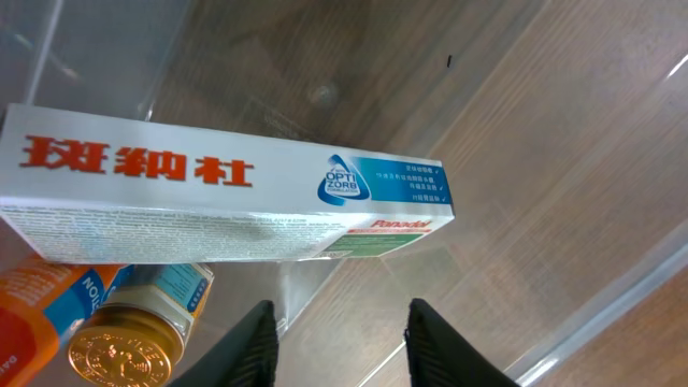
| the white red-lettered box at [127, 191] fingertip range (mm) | 62 |
